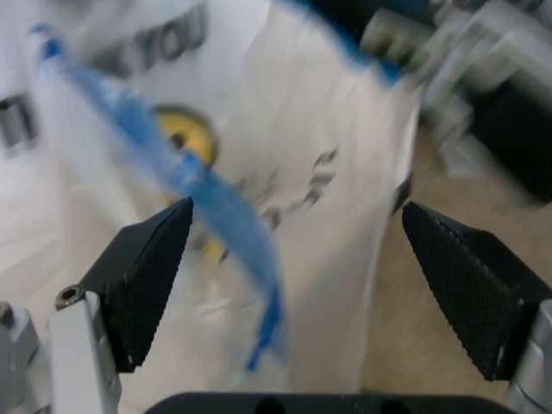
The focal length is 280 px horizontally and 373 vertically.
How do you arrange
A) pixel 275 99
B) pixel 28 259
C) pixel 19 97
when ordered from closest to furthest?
pixel 19 97, pixel 28 259, pixel 275 99

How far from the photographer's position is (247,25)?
0.876 feet

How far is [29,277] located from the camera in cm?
25.0

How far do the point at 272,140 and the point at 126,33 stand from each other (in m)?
0.171

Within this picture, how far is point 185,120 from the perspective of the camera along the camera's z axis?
0.270 m

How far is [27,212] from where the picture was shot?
0.736 feet

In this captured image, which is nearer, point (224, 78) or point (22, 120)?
point (22, 120)

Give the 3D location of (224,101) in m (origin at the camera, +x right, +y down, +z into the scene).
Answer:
(-0.051, -0.082, 0.283)

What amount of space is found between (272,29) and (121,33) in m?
0.141

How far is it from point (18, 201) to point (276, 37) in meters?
0.253

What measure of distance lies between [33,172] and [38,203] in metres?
0.022

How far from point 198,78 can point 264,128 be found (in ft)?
0.296

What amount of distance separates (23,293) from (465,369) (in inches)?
25.54

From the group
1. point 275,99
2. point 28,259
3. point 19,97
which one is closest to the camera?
point 19,97

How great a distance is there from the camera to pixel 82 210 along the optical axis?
246 mm

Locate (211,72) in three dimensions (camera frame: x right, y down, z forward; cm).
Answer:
(-6.0, -9.7, 26.4)

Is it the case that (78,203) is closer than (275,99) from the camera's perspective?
Yes

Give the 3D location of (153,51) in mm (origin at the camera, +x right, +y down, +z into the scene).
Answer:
(-102, -99, 234)

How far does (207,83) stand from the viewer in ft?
0.874

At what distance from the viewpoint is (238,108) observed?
295 millimetres

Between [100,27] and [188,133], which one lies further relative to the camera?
[188,133]

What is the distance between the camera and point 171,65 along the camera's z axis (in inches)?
9.62

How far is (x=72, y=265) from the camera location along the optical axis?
262 millimetres
